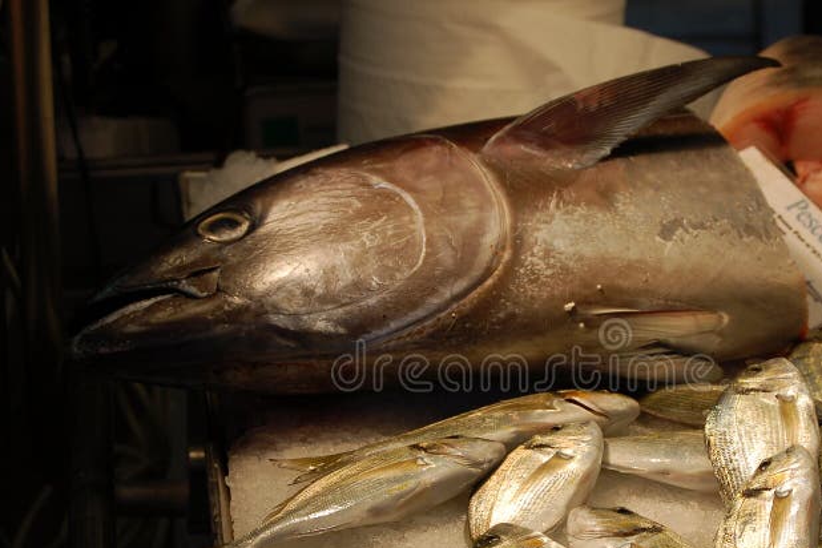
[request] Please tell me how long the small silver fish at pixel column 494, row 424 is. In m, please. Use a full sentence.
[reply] At its longest, the small silver fish at pixel column 494, row 424 measures roughly 0.30m.
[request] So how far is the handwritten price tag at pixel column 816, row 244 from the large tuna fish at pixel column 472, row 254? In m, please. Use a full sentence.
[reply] A straight line from the handwritten price tag at pixel column 816, row 244 to the large tuna fish at pixel column 472, row 254 would be 0.40m long.
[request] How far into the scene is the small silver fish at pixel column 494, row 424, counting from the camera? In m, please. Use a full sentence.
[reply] The small silver fish at pixel column 494, row 424 has a depth from the camera of 1.37m.
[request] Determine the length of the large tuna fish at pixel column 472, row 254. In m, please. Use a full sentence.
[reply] At full length, the large tuna fish at pixel column 472, row 254 measures close to 0.60m.
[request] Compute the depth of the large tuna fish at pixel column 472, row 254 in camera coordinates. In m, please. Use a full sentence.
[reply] From the viewpoint of this photo, the large tuna fish at pixel column 472, row 254 is 1.41m away.
